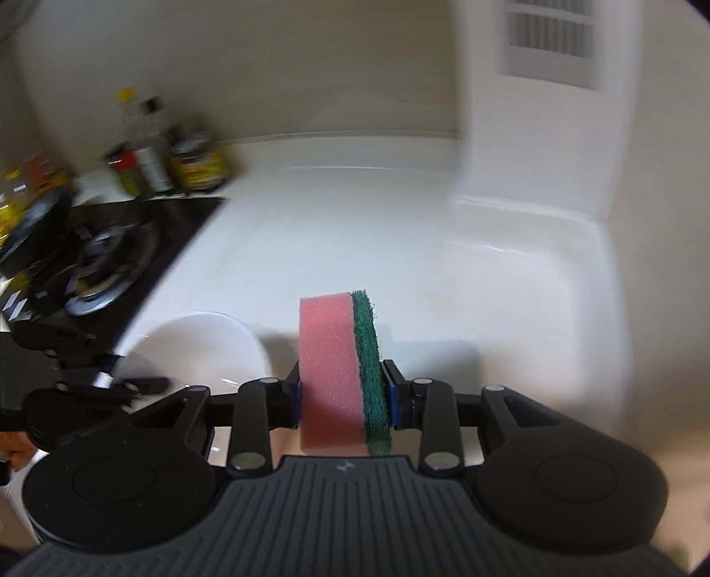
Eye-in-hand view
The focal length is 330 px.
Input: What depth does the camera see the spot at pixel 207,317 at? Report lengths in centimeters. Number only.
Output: 25.6
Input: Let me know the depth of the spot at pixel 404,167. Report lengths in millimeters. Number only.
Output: 456
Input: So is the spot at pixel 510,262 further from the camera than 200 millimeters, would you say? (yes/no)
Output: Yes.
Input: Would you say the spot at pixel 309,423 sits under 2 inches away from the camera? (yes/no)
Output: No.
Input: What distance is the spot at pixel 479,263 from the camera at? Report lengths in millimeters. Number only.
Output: 326
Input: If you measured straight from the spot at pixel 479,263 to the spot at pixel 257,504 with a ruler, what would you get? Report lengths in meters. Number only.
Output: 0.325
